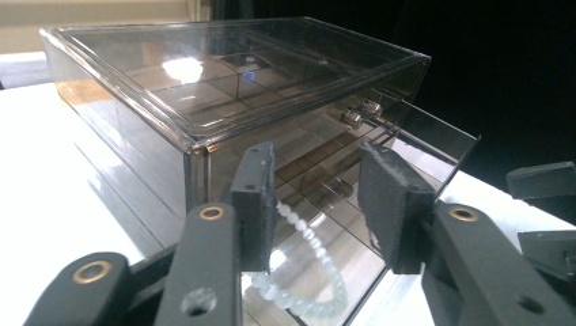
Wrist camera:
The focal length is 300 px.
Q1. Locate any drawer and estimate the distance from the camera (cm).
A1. (353, 224), 22 centimetres

